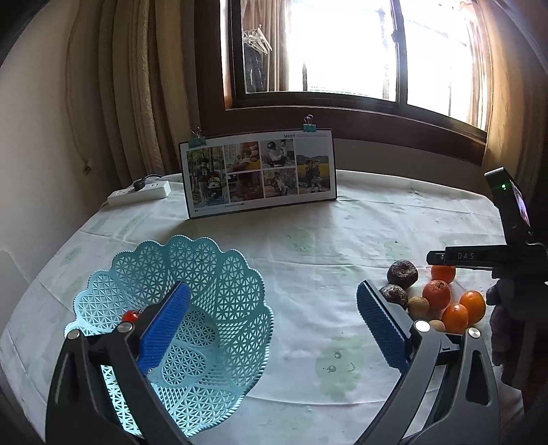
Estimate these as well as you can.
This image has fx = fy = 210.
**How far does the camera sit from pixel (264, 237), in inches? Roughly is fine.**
About 13 in.

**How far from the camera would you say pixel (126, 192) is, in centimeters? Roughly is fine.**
45 cm, roughly.

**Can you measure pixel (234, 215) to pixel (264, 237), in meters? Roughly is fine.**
Somewhere around 0.09 m.

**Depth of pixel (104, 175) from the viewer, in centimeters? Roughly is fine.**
Pixel (104, 175) sits about 65 cm away.

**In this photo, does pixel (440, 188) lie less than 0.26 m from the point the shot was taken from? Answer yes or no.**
no

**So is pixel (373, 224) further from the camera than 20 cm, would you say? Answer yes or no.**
yes

